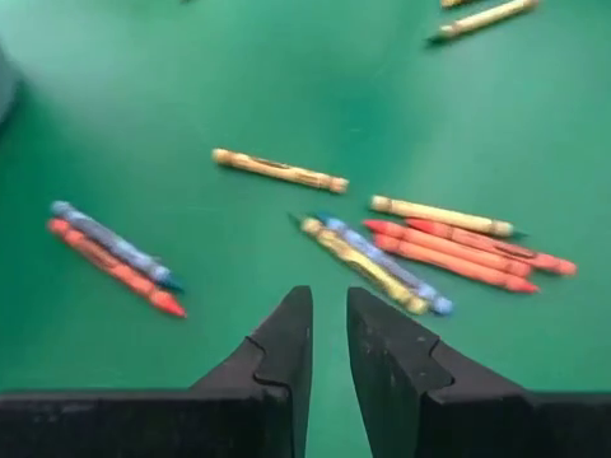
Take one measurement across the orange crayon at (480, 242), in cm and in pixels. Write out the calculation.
Real span ~ 9.8 cm
Opposite edges: (406, 220), (575, 271)
Span in the image = sqrt((575 - 406)**2 + (271 - 220)**2) = 177 px
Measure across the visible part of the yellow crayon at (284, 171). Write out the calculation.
Real span ~ 8.1 cm
Opposite edges: (213, 154), (345, 187)
Span in the image = sqrt((345 - 213)**2 + (187 - 154)**2) = 136 px
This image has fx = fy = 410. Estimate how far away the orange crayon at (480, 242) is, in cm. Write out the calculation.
Distance = focal length * real span / span in the image = 410 * 9.8 / 177 = 22.7 cm
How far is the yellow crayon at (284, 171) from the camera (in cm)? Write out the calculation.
Distance = focal length * real span / span in the image = 410 * 8.1 / 136 = 24.4 cm
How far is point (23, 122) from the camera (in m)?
0.26
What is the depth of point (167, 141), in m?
0.26
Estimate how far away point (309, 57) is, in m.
0.28
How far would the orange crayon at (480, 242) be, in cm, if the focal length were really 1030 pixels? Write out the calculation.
Distance = focal length * real span / span in the image = 1030 * 9.8 / 177 = 57.0 cm
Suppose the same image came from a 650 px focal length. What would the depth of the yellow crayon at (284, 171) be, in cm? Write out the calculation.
Distance = focal length * real span / span in the image = 650 * 8.1 / 136 = 38.7 cm
